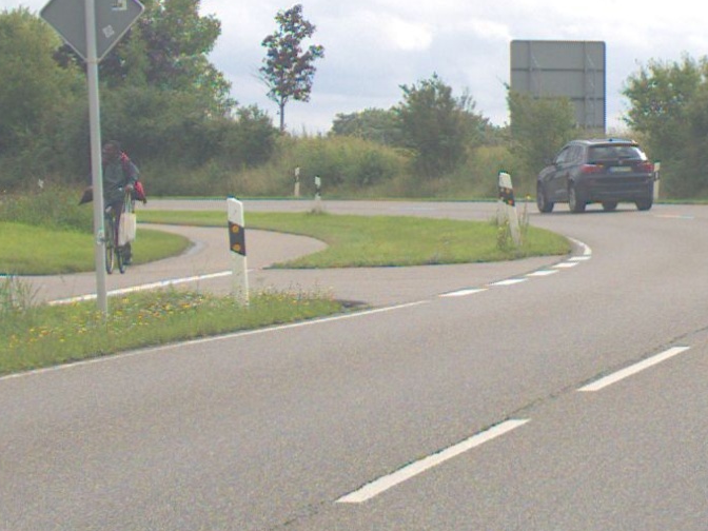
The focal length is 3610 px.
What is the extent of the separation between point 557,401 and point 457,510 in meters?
5.41

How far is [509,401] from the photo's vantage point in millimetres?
18811

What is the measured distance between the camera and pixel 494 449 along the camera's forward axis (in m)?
16.0

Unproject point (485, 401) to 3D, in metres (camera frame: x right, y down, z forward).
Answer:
(0.68, 0.70, 18.83)

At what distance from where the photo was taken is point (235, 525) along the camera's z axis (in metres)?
12.8

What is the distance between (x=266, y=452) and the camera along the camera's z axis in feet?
52.0

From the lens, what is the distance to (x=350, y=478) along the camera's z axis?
14.7m

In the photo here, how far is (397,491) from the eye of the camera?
14.1 metres

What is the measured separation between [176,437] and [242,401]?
2.28m

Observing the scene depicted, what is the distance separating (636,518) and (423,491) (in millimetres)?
1211

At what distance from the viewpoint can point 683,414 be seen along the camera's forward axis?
58.6 feet

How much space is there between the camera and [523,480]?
1456 centimetres

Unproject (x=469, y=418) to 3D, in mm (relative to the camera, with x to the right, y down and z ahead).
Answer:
(563, 742, 17664)

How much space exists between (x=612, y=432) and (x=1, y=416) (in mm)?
3270

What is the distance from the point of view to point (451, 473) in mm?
14835

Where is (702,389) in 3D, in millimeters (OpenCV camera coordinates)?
(1868, 660, 19375)
